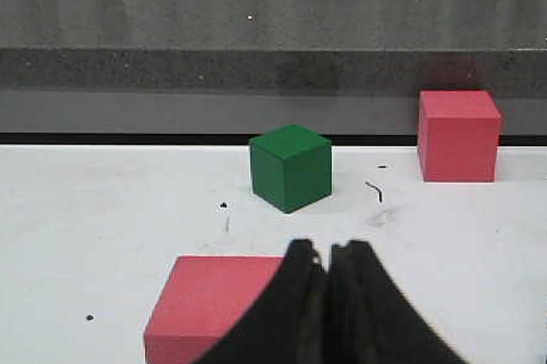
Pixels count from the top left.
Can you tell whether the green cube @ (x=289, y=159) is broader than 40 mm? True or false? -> true
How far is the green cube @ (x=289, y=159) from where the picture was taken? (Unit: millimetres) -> 460 mm
